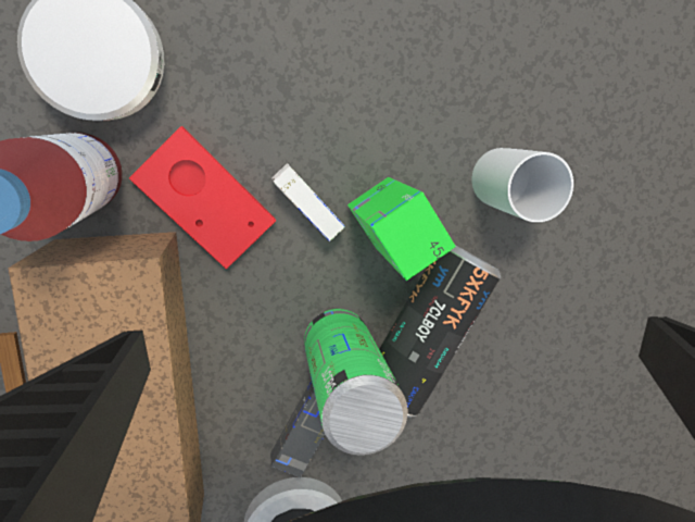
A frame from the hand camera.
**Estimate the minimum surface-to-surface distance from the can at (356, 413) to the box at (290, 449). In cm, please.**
1.3 cm

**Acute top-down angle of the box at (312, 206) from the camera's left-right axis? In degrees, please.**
48°

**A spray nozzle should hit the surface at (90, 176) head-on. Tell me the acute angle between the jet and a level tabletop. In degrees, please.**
0°

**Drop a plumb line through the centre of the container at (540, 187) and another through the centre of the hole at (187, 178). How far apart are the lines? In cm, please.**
24.2 cm

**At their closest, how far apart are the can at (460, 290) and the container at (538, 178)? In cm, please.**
4.0 cm

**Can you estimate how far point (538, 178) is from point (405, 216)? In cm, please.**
14.6 cm

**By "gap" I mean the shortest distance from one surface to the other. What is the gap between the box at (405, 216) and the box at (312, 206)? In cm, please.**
1.2 cm

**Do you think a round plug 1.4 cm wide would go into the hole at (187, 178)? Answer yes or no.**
yes

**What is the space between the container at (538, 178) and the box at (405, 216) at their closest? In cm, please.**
5.2 cm

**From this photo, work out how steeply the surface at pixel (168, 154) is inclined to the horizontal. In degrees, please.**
0°

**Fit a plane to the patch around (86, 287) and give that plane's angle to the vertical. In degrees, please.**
90°

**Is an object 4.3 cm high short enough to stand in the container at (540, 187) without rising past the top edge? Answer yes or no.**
yes

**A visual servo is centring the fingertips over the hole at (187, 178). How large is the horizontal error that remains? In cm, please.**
7.3 cm

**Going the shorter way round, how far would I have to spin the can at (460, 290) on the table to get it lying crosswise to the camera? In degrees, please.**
61°

